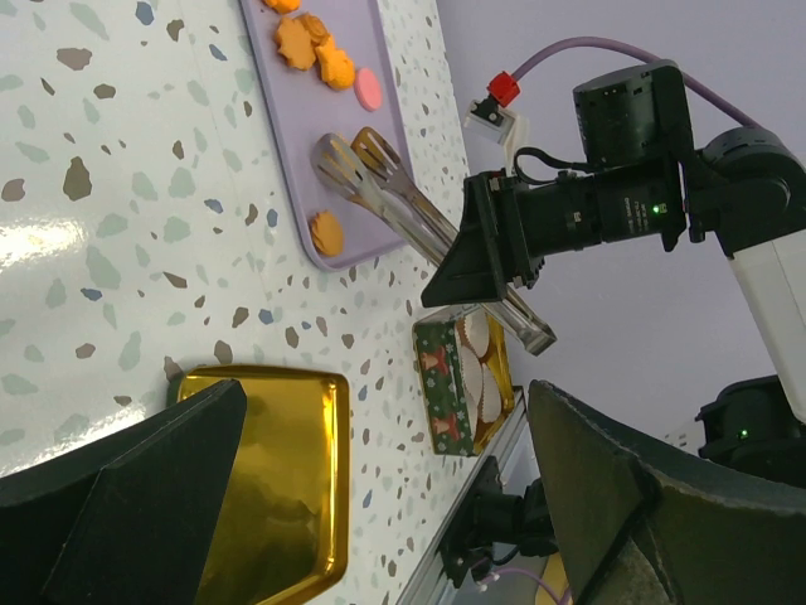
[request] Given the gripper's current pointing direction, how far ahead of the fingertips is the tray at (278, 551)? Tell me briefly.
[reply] 29 mm in the pointing direction.
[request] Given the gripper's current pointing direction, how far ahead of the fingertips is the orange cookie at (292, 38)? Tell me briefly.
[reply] 369 mm in the pointing direction.
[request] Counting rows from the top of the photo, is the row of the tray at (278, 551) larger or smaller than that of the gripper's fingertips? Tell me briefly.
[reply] The row number is larger for the tray at (278, 551).
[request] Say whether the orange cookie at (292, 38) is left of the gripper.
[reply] Yes.
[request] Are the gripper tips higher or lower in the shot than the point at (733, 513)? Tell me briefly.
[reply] In the shot, the gripper tips appear higher than the point at (733, 513).
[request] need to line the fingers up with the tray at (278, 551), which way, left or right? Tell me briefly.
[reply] Left for the tray at (278, 551).
